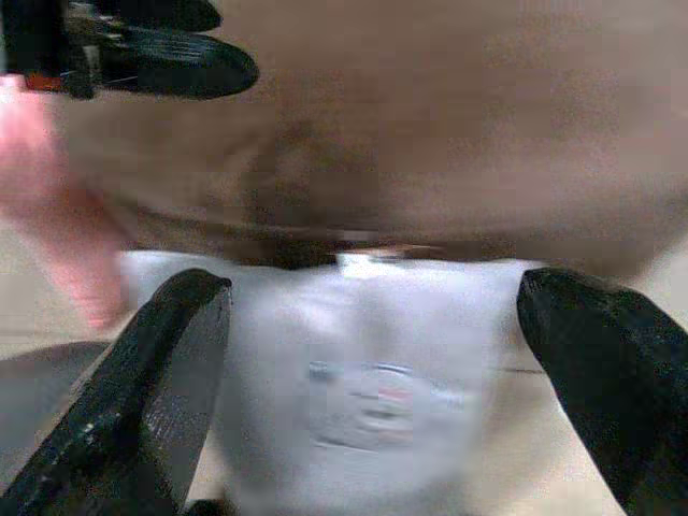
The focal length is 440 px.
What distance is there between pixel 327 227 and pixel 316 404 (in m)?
0.115

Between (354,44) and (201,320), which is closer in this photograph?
(201,320)

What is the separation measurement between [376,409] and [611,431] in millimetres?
212

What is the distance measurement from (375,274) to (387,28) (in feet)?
0.643

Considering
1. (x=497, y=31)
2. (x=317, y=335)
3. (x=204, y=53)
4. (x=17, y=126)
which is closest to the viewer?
(x=204, y=53)

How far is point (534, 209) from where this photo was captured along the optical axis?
0.912 ft

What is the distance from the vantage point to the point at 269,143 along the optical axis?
299mm

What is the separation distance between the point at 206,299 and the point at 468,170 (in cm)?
22.8

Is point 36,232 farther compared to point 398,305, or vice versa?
point 36,232

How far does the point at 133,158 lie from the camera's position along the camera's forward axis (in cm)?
33.8

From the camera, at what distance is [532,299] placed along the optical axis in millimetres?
97

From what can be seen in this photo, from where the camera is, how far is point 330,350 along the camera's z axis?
25.3 cm

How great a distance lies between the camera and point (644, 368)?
63 millimetres

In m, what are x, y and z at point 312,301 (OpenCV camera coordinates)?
(-0.019, 0.029, 0.257)

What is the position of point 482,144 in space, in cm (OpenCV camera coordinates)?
(8.8, -6.9, 27.5)

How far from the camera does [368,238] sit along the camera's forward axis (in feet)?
0.950

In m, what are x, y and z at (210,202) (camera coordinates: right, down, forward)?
(-0.097, -0.037, 0.313)

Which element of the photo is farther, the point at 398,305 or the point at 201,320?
the point at 398,305

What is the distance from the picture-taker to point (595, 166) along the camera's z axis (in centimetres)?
27.2

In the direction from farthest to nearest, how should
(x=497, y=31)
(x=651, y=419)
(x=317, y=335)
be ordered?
(x=497, y=31)
(x=317, y=335)
(x=651, y=419)

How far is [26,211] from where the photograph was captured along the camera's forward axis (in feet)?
1.771

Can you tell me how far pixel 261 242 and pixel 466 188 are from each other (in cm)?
14.7

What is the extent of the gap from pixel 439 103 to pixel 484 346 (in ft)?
0.523
